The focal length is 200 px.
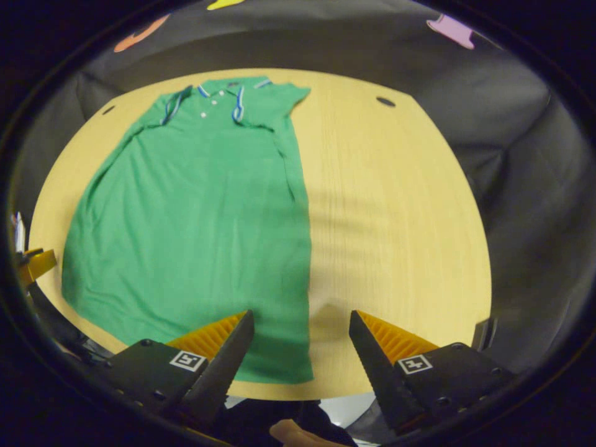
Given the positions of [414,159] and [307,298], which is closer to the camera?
[307,298]

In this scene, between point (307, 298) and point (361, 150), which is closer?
point (307, 298)

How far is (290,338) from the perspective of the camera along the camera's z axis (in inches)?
5.96

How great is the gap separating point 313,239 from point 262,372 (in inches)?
6.36

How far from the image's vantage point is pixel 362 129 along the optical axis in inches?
11.82

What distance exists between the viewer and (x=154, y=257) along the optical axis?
16.2 centimetres

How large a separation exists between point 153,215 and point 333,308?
0.740ft

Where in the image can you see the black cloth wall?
(526, 136)

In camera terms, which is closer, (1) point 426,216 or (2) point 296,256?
(2) point 296,256

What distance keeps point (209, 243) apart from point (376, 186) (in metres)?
0.217

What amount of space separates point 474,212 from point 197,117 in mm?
540

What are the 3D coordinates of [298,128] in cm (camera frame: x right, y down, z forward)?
(0.0, -16.7, 27.5)

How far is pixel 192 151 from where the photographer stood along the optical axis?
0.226 m

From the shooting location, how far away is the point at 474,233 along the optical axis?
0.790 ft

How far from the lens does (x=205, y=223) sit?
0.612 feet

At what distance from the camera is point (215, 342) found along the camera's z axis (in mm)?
88

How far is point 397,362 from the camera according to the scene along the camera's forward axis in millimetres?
61

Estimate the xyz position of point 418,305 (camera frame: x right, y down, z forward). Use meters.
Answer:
(0.140, 0.108, 0.181)
